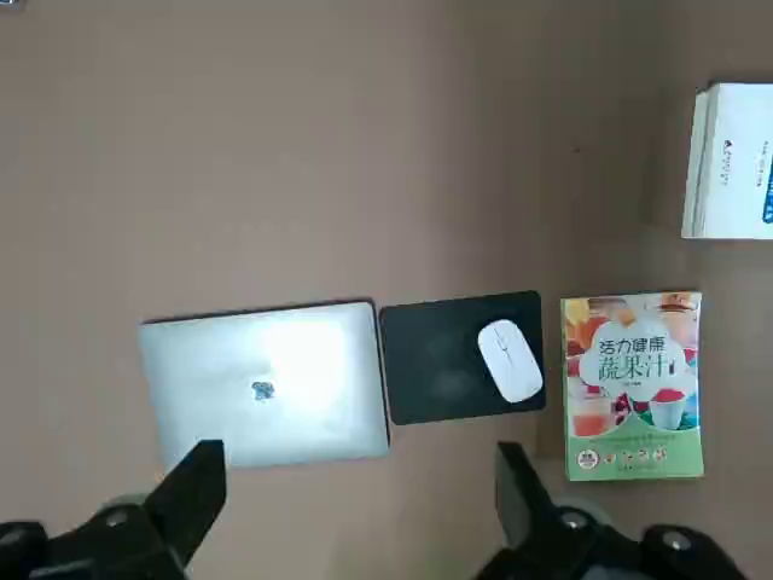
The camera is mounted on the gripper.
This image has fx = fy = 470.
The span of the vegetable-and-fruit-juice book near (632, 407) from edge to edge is 174 mm.
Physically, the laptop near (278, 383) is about 307 mm in length.
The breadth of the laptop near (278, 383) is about 210 mm.
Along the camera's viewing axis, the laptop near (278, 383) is 613 mm out.
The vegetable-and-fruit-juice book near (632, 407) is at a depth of 611 mm.
